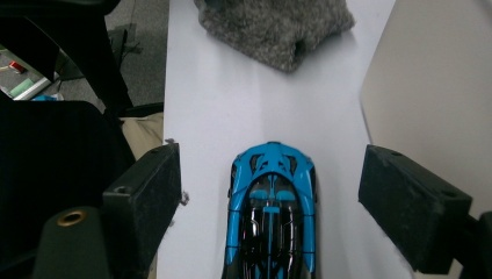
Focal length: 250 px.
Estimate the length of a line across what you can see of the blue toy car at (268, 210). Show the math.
Actual size ~ 6.3 cm
Edge pixels: (229, 210), (314, 211)
Size in the image = sqrt((314 - 229)**2 + (211 - 210)**2) = 85 px
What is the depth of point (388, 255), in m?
0.18
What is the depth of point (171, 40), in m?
0.31
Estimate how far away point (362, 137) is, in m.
0.23
